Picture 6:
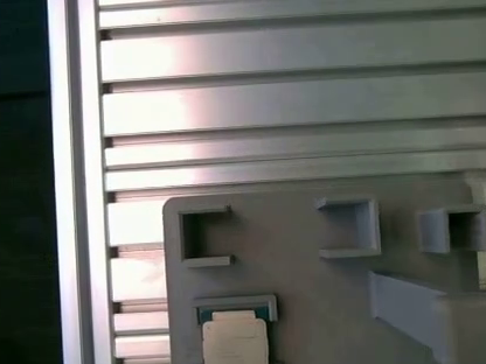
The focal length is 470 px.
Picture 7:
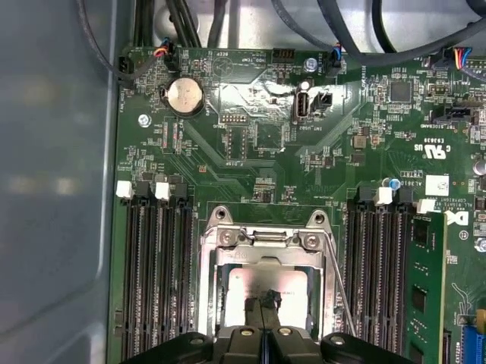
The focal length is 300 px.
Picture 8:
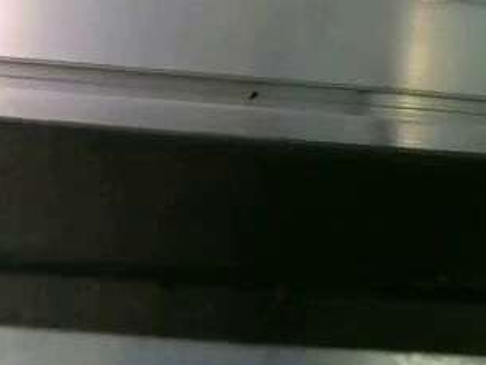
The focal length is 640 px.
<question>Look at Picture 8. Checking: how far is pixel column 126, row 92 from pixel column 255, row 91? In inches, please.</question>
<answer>Roughly 1.7 inches.</answer>
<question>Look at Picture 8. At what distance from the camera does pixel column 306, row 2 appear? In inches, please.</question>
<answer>About 8.2 inches from the camera.</answer>
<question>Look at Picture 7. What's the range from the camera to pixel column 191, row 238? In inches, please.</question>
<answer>Approximately 6.8 inches.</answer>
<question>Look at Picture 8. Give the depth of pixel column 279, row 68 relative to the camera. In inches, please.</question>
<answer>Maybe 8.2 inches.</answer>
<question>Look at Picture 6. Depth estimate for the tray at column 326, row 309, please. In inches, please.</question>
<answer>The camera is 12.5 inches from the tray at column 326, row 309.</answer>
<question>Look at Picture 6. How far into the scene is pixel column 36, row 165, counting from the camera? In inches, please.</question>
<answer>Maybe 47.0 inches.</answer>
